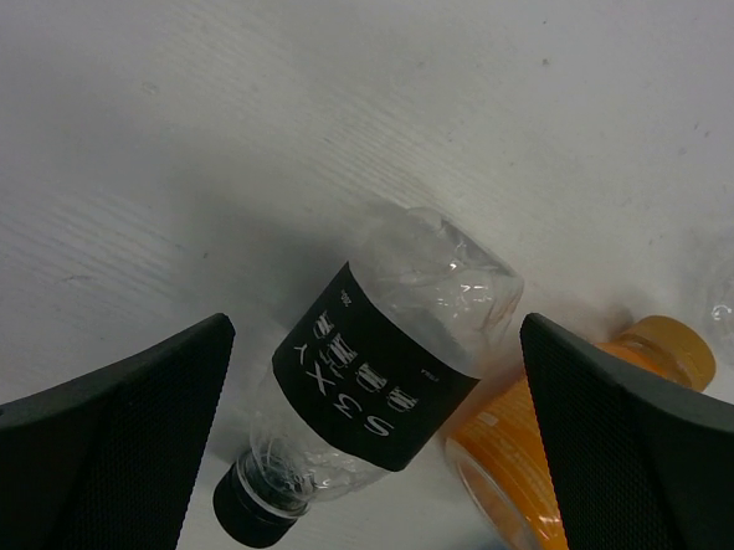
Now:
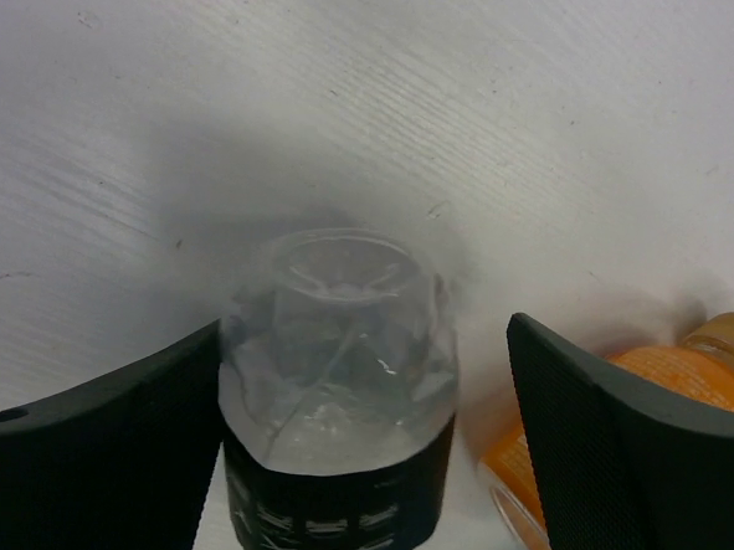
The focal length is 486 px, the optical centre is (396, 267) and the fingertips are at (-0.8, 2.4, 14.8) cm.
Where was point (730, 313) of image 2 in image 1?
[654, 316]
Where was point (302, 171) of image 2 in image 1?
[302, 199]
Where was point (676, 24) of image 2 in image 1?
[586, 91]
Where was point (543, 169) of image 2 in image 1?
[490, 200]
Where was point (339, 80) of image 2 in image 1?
[332, 131]
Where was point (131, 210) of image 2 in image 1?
[171, 228]
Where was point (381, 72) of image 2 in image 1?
[364, 126]
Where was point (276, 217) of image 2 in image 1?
[282, 234]
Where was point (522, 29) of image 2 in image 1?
[469, 94]
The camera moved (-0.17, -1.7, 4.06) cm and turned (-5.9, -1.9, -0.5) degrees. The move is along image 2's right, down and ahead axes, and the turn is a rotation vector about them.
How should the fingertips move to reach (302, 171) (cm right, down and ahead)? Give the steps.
Match in image 1: (302, 199)
Lens distortion: small
Without the rotation = (302, 199) rotated by (5.9, 1.9, 0.5) degrees = (318, 147)
Disparity in y = 147 - 171 = -24 px
Pixels from centre = 147 - 267 = -120 px
Depth = (focal length × move down - pixels from centre × move ahead) / disparity = (486 × (-1.7) - (-120) × 4.06) / (-24) = (-826.2 - (-487.2)) / (-24) = -339 / (-24) = 14.1 cm
Right of the camera = (x - centre x) × depth / focal length = (302 - 396) × 14.1 / 486 = -2.7 cm
Down from the camera = (y - centre y) × depth / focal length = (171 - 267) × 14.1 / 486 = -2.8 cm
From the fingertips = (right, down, depth) - fingertips = (-2.7, -2.8, 14.1) - (-0.8, 2.4, 14.8) = (-1.9, -5.2, -0.7) cm
Would closing now pinch that exact spot? no
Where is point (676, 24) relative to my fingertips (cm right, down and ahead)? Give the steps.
Match in image 1: (586, 91)
Lens distortion: small
Without the rotation = (586, 91) rotated by (5.9, 1.9, 0.5) degrees = (616, 31)
Disparity in x = 616 - 676 = -60 px
Pixels from centre = 616 - 396 = 220 px
Depth = (focal length × move right - pixels from centre × move ahead) / disparity = (486 × (-0.17) - 220 × 4.06) / (-60) = (-82.62 - 893.2) / (-60) = -975.82 / (-60) = 16.3 cm
Right of the camera ≈ 9.5 cm
Down from the camera ≈ -8.3 cm
From the fingertips = (right, down, depth) - fingertips = (9.5, -8.3, 16.3) - (-0.8, 2.4, 14.8) = (10.3, -10.7, 1.5) cm
Would closing now pinch that exact spot? no
